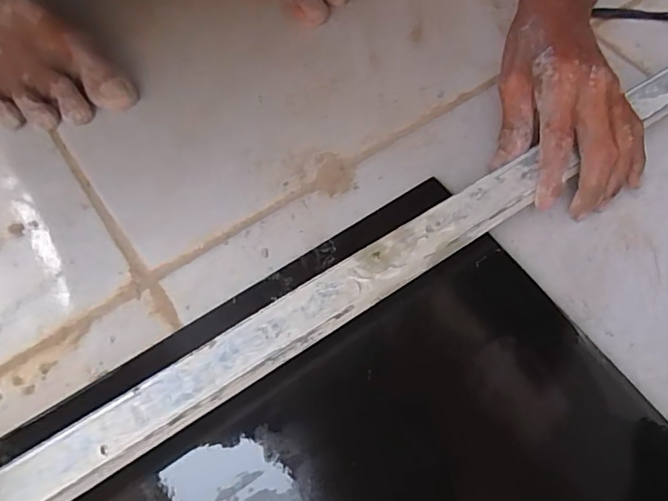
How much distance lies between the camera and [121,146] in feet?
1.40

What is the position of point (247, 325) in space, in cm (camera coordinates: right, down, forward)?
(-4.4, 4.2, 30.3)

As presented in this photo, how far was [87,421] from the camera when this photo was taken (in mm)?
286

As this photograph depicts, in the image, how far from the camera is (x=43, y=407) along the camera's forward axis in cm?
33.0

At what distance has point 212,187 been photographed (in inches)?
15.69

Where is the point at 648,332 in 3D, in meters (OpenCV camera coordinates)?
(0.196, 0.051, 0.301)

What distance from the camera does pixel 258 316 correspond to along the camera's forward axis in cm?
30.5

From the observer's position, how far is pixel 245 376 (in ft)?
0.94

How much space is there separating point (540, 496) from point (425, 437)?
0.15m

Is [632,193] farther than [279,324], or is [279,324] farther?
[632,193]

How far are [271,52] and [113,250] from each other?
207 millimetres

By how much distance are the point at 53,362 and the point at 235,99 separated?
0.22 m

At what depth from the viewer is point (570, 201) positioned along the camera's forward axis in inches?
13.33

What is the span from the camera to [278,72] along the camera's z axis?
45.1cm

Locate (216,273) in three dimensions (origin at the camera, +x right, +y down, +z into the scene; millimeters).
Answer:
(-71, 15, 357)

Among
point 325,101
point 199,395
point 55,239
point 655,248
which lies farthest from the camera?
point 325,101

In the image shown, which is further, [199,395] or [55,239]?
[55,239]

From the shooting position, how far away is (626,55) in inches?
16.94

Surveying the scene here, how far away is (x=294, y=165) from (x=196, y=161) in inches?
2.79

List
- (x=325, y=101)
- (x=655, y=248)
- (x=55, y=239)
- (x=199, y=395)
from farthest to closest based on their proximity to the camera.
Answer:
(x=325, y=101)
(x=55, y=239)
(x=655, y=248)
(x=199, y=395)

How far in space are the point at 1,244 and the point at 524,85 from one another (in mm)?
353

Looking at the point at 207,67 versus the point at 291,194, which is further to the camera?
the point at 207,67

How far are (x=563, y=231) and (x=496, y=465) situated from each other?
35.7 cm
